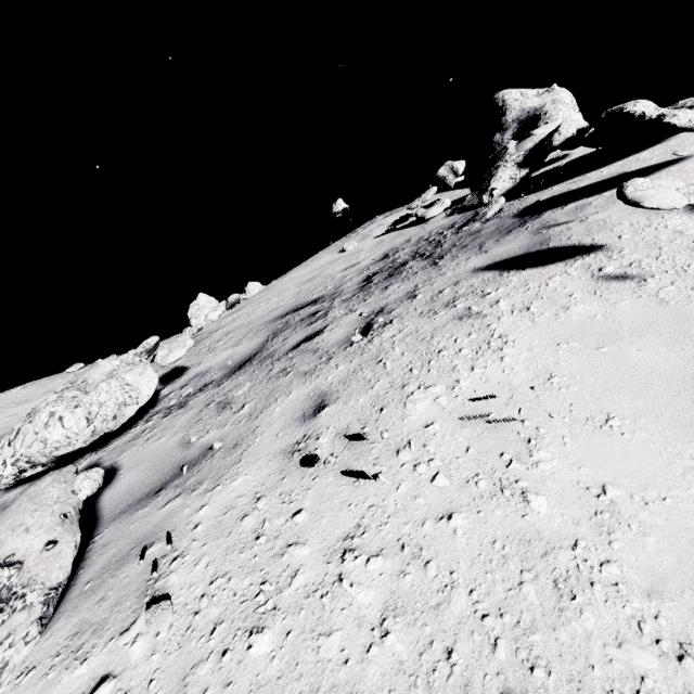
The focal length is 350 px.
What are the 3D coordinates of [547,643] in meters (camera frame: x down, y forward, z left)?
(0.90, 1.05, -0.61)

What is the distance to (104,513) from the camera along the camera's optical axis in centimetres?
277

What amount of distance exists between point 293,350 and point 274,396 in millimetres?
1222

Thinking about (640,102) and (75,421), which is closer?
(75,421)

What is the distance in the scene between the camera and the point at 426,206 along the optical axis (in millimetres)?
9703

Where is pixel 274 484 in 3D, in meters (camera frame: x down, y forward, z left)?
(0.83, 2.11, 0.44)

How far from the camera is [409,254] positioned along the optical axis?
6715 millimetres

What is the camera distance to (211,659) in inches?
51.5

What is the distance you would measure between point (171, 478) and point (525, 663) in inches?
102

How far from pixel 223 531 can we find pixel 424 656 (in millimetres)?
1193

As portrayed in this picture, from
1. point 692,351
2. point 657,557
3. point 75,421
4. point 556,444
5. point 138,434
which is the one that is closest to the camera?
point 657,557

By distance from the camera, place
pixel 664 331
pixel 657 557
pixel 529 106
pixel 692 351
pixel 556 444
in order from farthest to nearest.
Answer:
pixel 529 106
pixel 664 331
pixel 692 351
pixel 556 444
pixel 657 557

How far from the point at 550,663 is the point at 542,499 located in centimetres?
59

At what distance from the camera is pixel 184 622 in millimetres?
1476

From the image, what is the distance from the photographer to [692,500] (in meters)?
1.29

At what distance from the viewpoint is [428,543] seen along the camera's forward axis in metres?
1.46

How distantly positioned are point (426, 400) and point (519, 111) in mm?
13024

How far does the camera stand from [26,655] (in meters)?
1.60

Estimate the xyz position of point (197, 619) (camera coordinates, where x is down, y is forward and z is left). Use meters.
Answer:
(1.16, 1.47, 0.63)

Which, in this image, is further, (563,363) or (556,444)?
(563,363)

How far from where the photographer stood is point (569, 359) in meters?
2.17

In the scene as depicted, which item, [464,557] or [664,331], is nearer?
[464,557]

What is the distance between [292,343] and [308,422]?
2420mm
